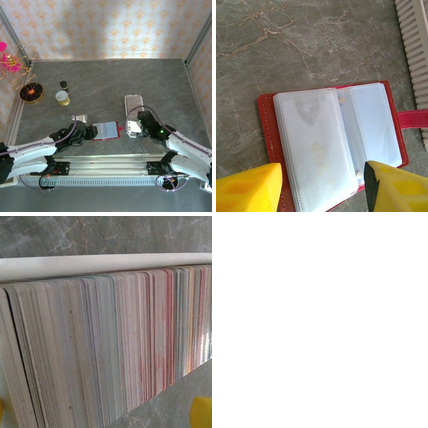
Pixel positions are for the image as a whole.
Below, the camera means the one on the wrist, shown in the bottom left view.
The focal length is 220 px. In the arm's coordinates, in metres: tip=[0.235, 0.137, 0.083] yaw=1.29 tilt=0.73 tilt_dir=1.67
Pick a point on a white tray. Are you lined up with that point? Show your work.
White tray: pixel (55, 267)
Going straight down, the gripper lands at: (77, 393)
Error right in the picture: about -0.001 m
Error up in the picture: about 0.059 m
Picture right, in the arm's axes = (cos(yaw), sin(yaw)) = (cos(1.29), sin(1.29)) = (0.277, 0.961)
Picture up, in the arm's axes = (-sin(yaw), cos(yaw)) = (-0.961, 0.277)
Move = error right * picture right + error up * picture up = -0.001 * (0.277, 0.961) + 0.059 * (-0.961, 0.277) = (-0.057, 0.015) m
Target = tip + move = (0.235, 0.137) + (-0.057, 0.015) = (0.178, 0.152) m
Length of the move = sqrt((-0.057)^2 + 0.015^2) = 0.059 m
Lined up (within 0.02 m)? 0.059 >= 0.02, so no
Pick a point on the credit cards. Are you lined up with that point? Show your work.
Credit cards: pixel (111, 354)
Going straight down, the gripper lands at: (77, 393)
Error right in the picture: about 0.022 m
Error up in the picture: about 0.015 m
Picture right, in the arm's axes = (cos(yaw), sin(yaw)) = (cos(1.29), sin(1.29)) = (0.277, 0.961)
Picture up, in the arm's axes = (-sin(yaw), cos(yaw)) = (-0.961, 0.277)
Move = error right * picture right + error up * picture up = 0.022 * (0.277, 0.961) + 0.015 * (-0.961, 0.277) = (-0.008, 0.025) m
Target = tip + move = (0.235, 0.137) + (-0.008, 0.025) = (0.227, 0.162) m
Length of the move = sqrt((-0.008)^2 + 0.025^2) = 0.026 m
Lined up (within 0.02 m)? 0.026 >= 0.02, so no
